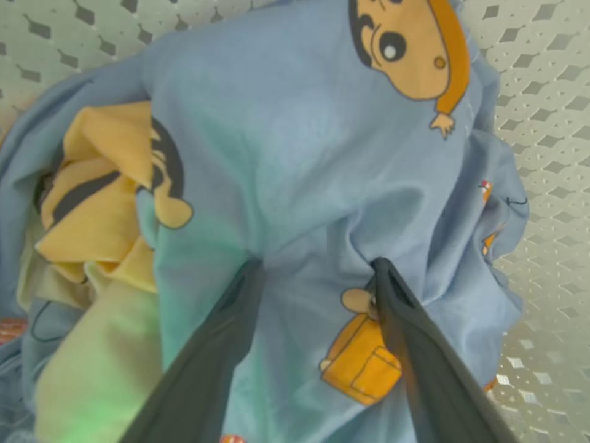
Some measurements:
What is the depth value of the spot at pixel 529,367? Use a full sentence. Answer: From where the picture was taken, the spot at pixel 529,367 is about 14 cm away.
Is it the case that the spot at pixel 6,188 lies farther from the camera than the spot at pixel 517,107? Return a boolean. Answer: false
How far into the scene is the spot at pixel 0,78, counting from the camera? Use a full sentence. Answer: From where the picture was taken, the spot at pixel 0,78 is about 8 cm away.
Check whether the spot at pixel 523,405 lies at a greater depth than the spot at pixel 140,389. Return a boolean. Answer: true
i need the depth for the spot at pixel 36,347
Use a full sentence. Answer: The picture puts the spot at pixel 36,347 at a depth of 10 cm.
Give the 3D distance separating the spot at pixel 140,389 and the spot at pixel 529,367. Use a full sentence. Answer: A string stretched from the spot at pixel 140,389 to the spot at pixel 529,367 would measure 17 cm.
